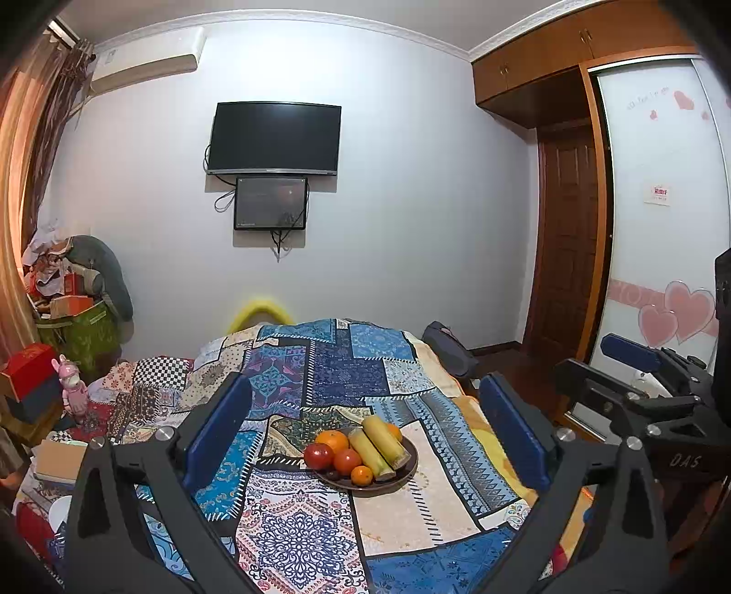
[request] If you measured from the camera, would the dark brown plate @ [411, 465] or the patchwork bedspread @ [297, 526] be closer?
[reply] The patchwork bedspread.
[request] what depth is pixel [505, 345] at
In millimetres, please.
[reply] 2296 mm.
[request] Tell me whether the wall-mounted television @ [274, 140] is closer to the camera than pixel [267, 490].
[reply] No.
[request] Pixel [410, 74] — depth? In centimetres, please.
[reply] 149.0 cm.
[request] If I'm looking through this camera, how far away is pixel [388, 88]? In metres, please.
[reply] 1.477 m.
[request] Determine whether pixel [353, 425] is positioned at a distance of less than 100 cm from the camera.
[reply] Yes.
